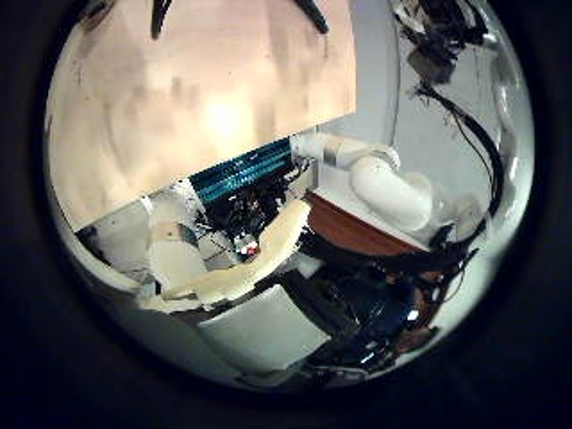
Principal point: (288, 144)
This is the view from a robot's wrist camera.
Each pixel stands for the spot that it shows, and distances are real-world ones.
The distance of the point at (x=185, y=108) from the point at (x=353, y=79) is about 27.0 inches.
In camera coordinates, the point at (x=353, y=79) has a depth of 23.2 inches.
The estimated depth of the point at (x=249, y=140) from the camera is 12.3 inches.
The point at (x=333, y=75) is at a depth of 18.5 inches.
Of the two, the point at (x=326, y=161) and the point at (x=185, y=108), the farther is the point at (x=326, y=161).
Of the point at (x=192, y=54) and the point at (x=326, y=100), the more distant from the viewpoint is the point at (x=326, y=100).
